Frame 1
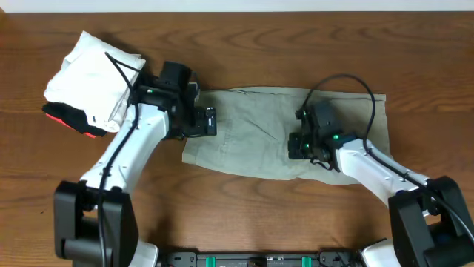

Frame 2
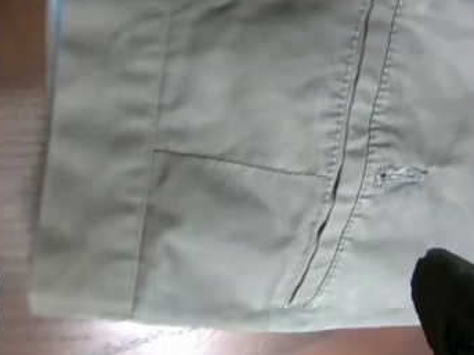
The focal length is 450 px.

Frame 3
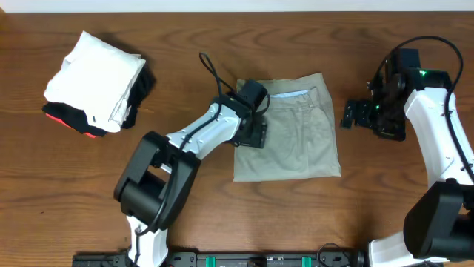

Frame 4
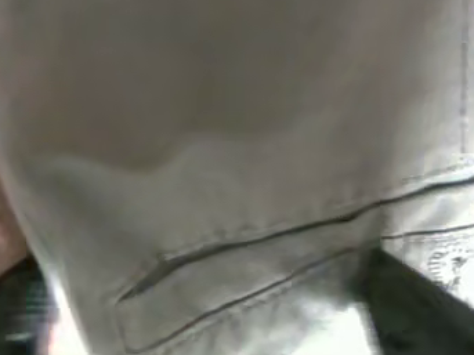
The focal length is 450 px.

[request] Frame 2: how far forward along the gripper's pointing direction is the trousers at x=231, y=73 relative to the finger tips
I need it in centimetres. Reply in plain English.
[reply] Around 8.4 cm forward.
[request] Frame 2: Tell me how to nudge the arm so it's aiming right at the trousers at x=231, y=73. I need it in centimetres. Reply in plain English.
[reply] It needs 1.0 cm right and 1.3 cm up.
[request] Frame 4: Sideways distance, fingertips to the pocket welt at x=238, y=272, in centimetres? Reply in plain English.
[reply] 0.8 cm right to line up with the pocket welt at x=238, y=272.
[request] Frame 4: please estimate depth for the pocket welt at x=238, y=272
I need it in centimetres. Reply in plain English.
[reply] Its depth is about 9.8 cm.
